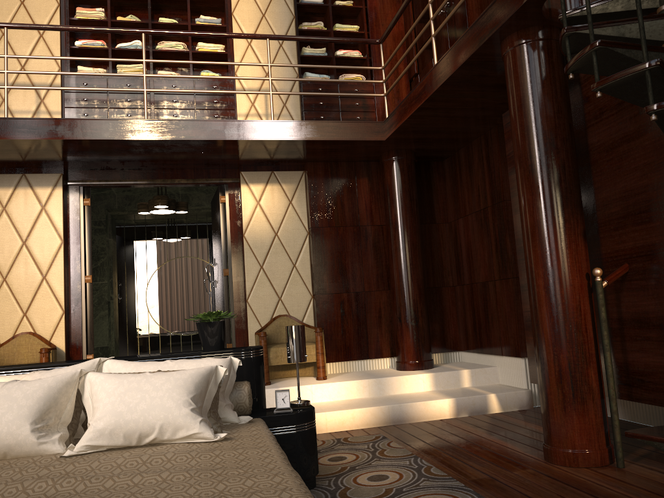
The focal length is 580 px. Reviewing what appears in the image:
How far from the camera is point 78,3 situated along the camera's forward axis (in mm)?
5443

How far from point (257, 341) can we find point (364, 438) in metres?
1.36

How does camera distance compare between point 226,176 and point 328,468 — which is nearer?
point 328,468

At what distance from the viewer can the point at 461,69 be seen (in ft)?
11.3

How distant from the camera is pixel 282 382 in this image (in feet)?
15.3

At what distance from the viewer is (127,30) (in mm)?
4443

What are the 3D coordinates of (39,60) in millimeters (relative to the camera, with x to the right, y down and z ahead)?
(-2519, -1624, 4958)

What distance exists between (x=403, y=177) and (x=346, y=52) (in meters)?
1.59

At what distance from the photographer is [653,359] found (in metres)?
2.67

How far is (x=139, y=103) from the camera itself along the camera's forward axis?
5161 mm

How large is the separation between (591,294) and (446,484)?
117cm

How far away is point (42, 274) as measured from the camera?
476 centimetres

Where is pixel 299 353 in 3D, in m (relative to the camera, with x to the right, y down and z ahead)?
(-0.16, 0.50, 2.79)

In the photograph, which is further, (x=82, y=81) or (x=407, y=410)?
(x=82, y=81)

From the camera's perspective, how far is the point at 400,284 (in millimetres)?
4982

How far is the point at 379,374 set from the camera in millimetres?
4781

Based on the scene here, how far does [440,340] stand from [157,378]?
12.0ft

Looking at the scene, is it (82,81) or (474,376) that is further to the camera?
(82,81)

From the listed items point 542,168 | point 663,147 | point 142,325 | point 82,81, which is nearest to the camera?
point 663,147

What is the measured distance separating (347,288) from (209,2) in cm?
308

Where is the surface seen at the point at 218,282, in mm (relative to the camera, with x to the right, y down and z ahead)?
(-1115, 327, 5635)

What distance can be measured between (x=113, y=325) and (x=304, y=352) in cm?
433

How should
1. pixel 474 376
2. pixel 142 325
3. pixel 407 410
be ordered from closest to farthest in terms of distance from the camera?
1. pixel 407 410
2. pixel 474 376
3. pixel 142 325
